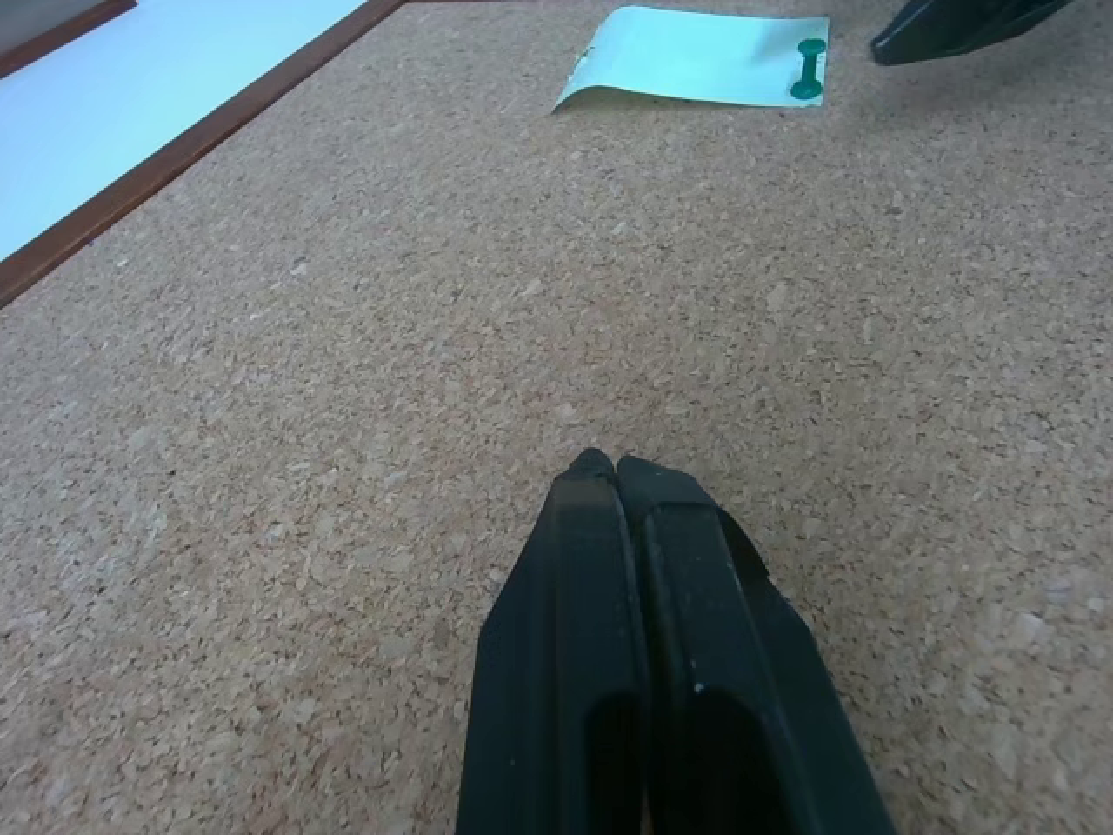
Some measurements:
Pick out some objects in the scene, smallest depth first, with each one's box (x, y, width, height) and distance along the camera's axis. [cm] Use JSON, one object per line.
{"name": "green push pin", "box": [790, 38, 36, 63], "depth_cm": 17.6}
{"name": "green sticky note", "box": [556, 7, 274, 101], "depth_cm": 19.9}

